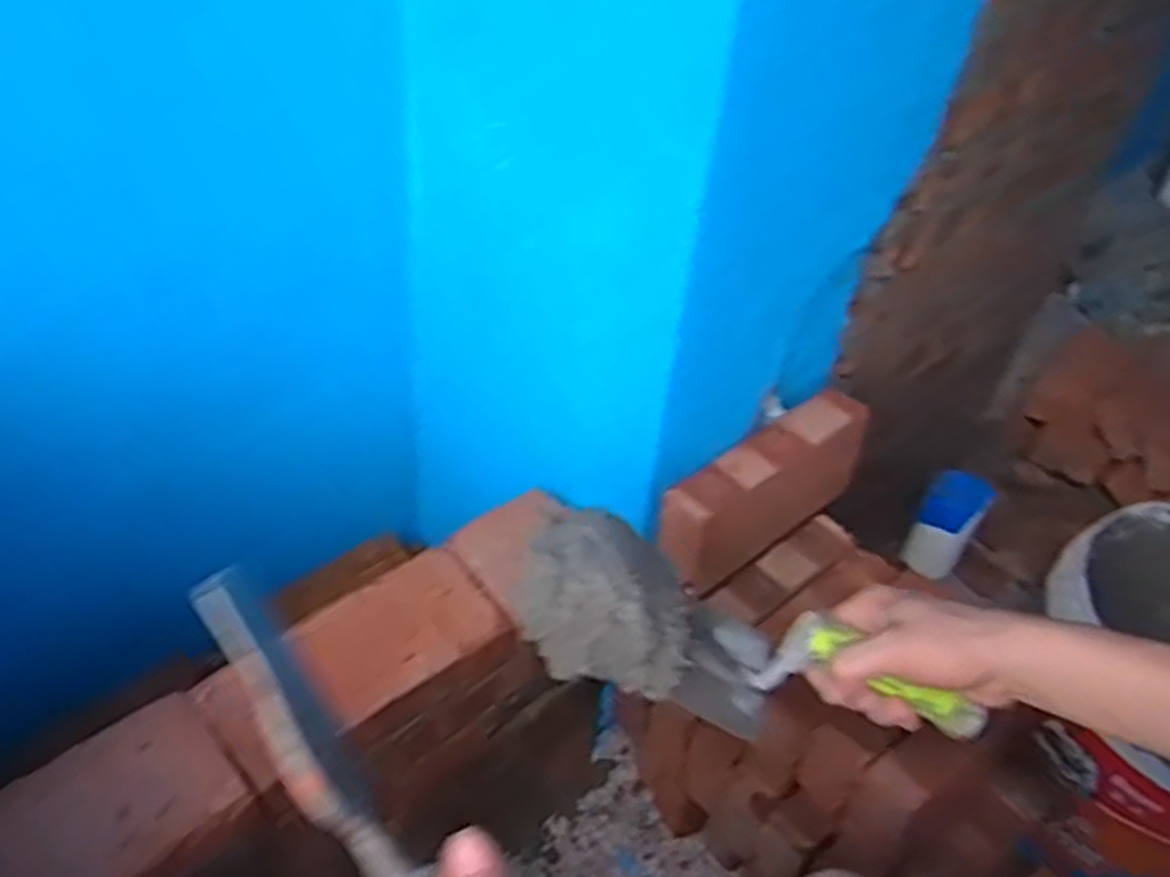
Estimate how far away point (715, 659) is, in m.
0.548
